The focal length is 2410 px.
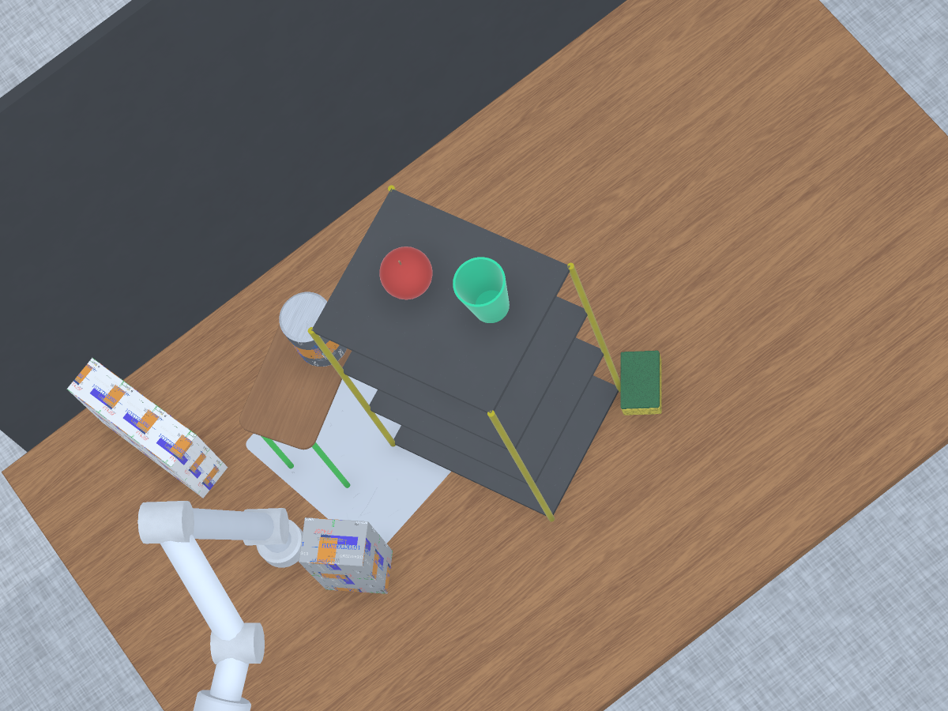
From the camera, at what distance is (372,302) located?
3.14m

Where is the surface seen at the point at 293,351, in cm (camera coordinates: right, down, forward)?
(-25.6, -0.6, 341.9)

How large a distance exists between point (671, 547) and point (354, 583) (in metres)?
0.46

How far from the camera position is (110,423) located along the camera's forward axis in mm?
3574

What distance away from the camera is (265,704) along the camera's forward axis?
3.50 m

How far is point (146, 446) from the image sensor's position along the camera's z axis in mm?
3494

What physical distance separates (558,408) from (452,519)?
0.27 m

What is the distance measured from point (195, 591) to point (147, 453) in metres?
0.60

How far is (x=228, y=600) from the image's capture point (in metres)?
3.06

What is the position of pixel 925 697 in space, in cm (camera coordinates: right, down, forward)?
(80.0, 60.5, 426.6)

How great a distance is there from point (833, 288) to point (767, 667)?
102.5 cm

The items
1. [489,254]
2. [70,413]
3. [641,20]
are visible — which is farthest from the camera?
[70,413]

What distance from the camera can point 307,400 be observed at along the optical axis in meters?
3.39

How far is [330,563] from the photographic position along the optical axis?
3383mm

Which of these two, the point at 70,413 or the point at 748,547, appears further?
the point at 70,413

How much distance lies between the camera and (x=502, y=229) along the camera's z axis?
3684mm

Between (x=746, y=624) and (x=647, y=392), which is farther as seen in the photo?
(x=746, y=624)
